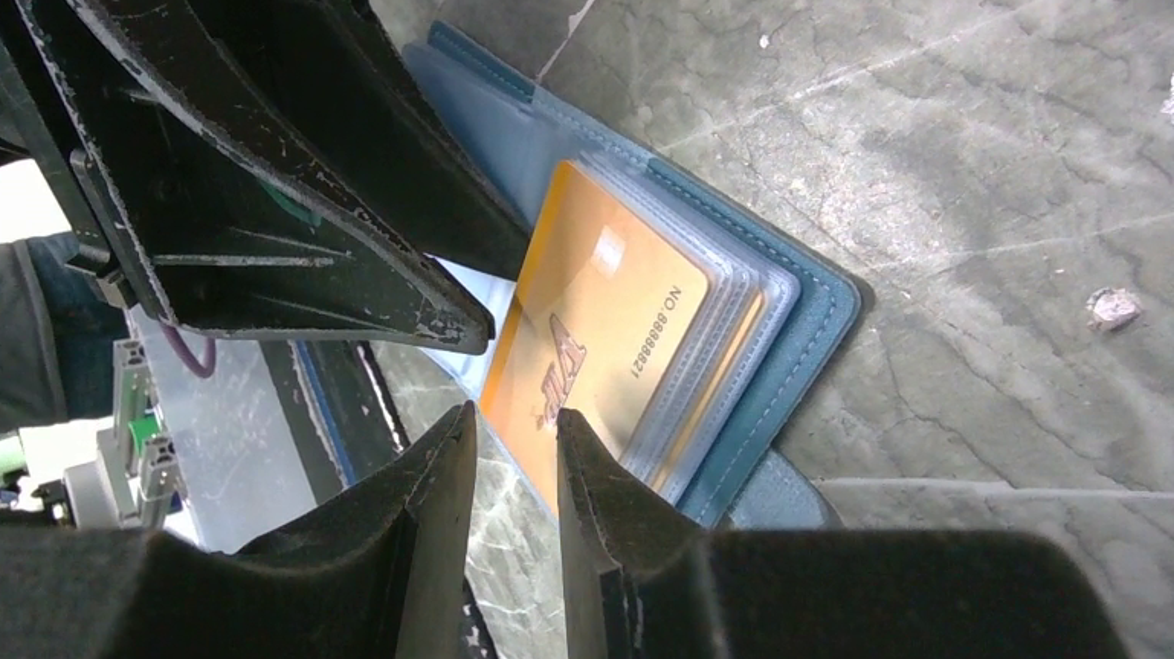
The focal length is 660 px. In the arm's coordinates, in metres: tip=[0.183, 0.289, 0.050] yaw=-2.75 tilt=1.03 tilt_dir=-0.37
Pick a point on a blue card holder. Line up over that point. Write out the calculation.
Blue card holder: at (519, 128)
Spot straight below the gripper: (594, 398)
Offset right in the picture ≈ -0.037 m
Offset up in the picture ≈ 0.066 m
Picture right, in the arm's axes = (cos(yaw), sin(yaw)) = (cos(-2.75), sin(-2.75)) = (-0.924, -0.382)
Picture up, in the arm's axes = (-sin(yaw), cos(yaw)) = (0.382, -0.924)
Move = offset right * picture right + offset up * picture up = -0.037 * (-0.924, -0.382) + 0.066 * (0.382, -0.924) = (0.059, -0.047) m
Target = tip + move = (0.183, 0.289) + (0.059, -0.047) = (0.242, 0.242) m
Length of the move = sqrt(0.059^2 + (-0.047)^2) = 0.075 m
Lined up to begin with (within 0.02 m)? 0.075 >= 0.02, so no
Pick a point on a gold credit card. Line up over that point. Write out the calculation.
Gold credit card: at (609, 295)
Spot straight below the gripper: (594, 398)
Offset right in the picture ≈ 0.004 m
Offset up in the picture ≈ 0.026 m
Picture right, in the arm's axes = (cos(yaw), sin(yaw)) = (cos(-2.75), sin(-2.75)) = (-0.924, -0.382)
Picture up, in the arm's axes = (-sin(yaw), cos(yaw)) = (0.382, -0.924)
Move = offset right * picture right + offset up * picture up = 0.004 * (-0.924, -0.382) + 0.026 * (0.382, -0.924) = (0.006, -0.026) m
Target = tip + move = (0.183, 0.289) + (0.006, -0.026) = (0.189, 0.263) m
Length of the move = sqrt(0.006^2 + (-0.026)^2) = 0.027 m
Lined up to begin with (within 0.02 m)? 0.027 >= 0.02, so no
